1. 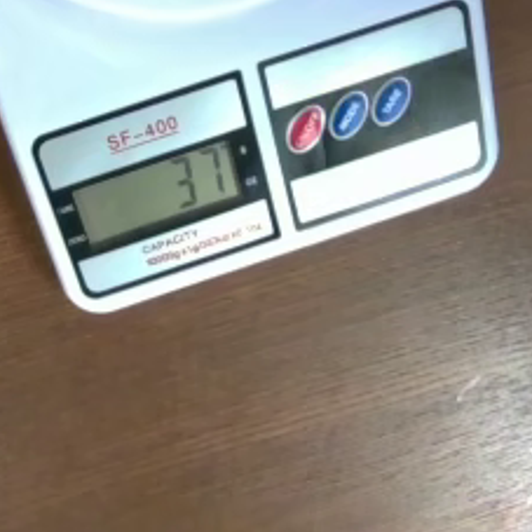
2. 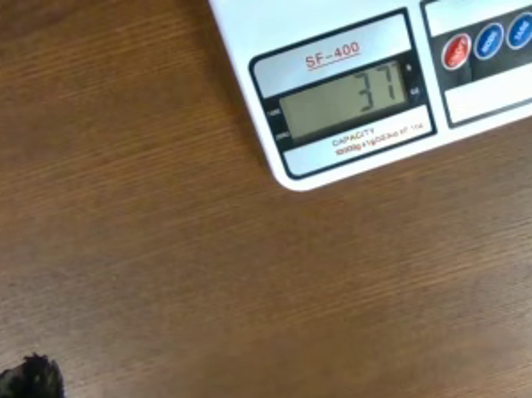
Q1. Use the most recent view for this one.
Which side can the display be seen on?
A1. right

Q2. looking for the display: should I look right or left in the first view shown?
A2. left

